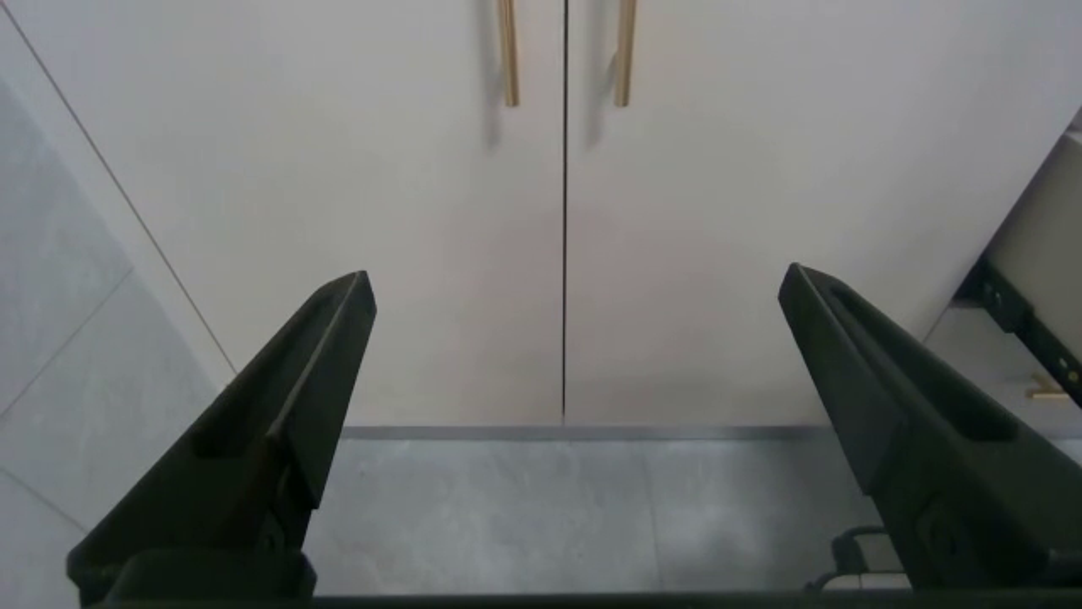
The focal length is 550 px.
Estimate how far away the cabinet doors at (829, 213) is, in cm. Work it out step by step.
Actual size ~ 36.2 cm
Edges: (568, 213), (1005, 213)
Size in pixels = 1005 - 568 = 437 px
Distance = focal length * actual size / size in pixels = 550 * 36.2 / 437 = 45.6 cm
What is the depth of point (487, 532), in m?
0.719
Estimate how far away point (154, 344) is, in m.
0.516
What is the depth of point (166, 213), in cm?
44.0
